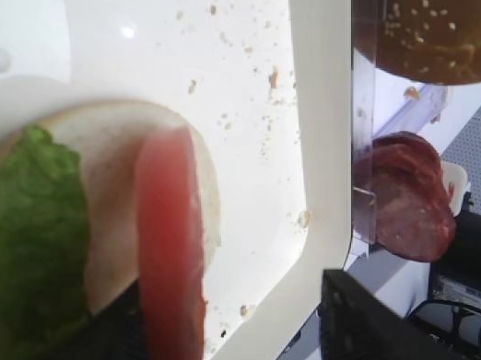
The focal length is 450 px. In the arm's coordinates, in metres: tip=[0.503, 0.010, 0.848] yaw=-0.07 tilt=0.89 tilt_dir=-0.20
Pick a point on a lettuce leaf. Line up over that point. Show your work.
Lettuce leaf: pixel (21, 306)
Where the gripper would land: (139, 245)
Gap right in the picture: about -0.040 m
Gap up in the picture: about 0.005 m (measured parallel to the ground, though from here the point appears below the landing spot)
Picture right, in the arm's axes = (cos(yaw), sin(yaw)) = (cos(-0.07), sin(-0.07)) = (0.998, -0.070)
Picture up, in the arm's axes = (-sin(yaw), cos(yaw)) = (0.070, 0.998)
Move = gap right * picture right + gap up * picture up = -0.040 * (0.998, -0.070) + 0.005 * (0.070, 0.998) = (-0.040, 0.008) m
New position = tip + move = (0.503, 0.010) + (-0.040, 0.008) = (0.463, 0.018) m
Distance to move = sqrt((-0.040)^2 + 0.008^2) = 0.041 m
Lined up before moving (within 0.02 m)? 0.041 >= 0.02, so no
